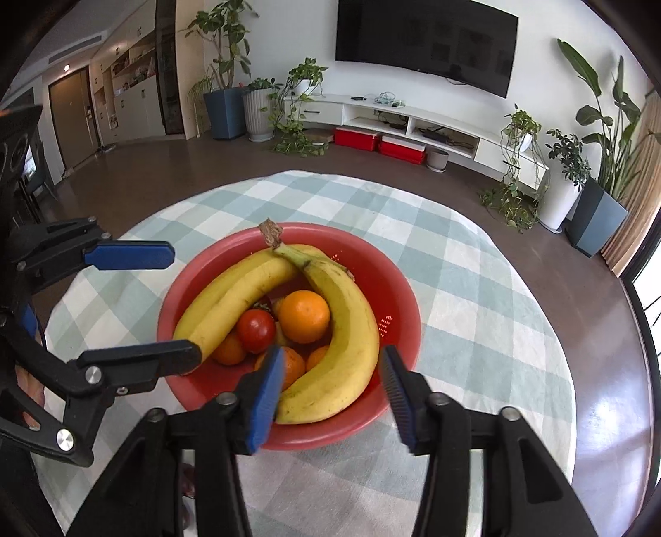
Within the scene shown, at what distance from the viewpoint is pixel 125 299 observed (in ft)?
0.75

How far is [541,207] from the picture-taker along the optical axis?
130.4cm

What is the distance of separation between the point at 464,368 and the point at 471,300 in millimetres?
88

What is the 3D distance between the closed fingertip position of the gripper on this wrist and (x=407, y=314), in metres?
0.07

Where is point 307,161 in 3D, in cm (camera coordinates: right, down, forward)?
(-16.6, -88.4, 163.1)

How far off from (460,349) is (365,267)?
12.3 centimetres

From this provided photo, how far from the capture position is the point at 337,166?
1.58 metres

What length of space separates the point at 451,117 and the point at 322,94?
1.06 metres

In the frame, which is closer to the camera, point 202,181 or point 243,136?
point 202,181

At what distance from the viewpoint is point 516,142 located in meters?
1.09

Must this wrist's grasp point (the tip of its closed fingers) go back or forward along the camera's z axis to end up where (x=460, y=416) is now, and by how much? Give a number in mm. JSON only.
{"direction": "back", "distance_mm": 66}

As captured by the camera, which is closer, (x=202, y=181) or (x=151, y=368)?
(x=151, y=368)

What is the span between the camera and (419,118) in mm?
1359

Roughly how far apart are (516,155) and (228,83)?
2.52 meters

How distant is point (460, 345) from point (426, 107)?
204.6 cm

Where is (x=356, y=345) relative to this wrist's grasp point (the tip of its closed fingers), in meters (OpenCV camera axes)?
(0.014, 0.000, 0.023)

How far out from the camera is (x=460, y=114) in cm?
142.7

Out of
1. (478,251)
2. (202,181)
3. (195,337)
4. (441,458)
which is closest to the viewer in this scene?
(441,458)

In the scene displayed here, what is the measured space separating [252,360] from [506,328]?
0.868 ft

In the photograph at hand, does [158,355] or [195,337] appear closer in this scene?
[158,355]

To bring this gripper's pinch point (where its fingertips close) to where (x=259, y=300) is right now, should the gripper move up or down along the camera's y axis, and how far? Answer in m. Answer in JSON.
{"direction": "up", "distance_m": 0.026}

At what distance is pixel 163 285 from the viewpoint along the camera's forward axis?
0.810ft

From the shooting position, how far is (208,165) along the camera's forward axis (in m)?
1.65

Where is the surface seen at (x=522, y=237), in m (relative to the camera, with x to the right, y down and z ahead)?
(1.185, -0.305, 1.220)

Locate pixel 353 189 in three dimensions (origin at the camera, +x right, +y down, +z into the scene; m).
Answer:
(0.036, -0.163, 0.403)

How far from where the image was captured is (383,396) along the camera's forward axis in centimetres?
13.6

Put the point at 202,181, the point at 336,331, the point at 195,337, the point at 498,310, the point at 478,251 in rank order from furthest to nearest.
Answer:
the point at 202,181
the point at 478,251
the point at 498,310
the point at 336,331
the point at 195,337
